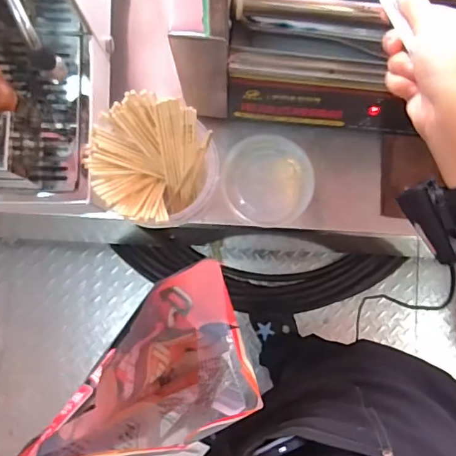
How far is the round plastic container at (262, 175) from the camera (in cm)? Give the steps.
Edges: (221, 180), (315, 180)
Physical span ~ 12.3 cm
Apparent span = 315 - 221 = 94 px
Focal length ~ 480 px
Distance = focal length * physical span / apparent span = 480 * 12.3 / 94 = 62.8 cm
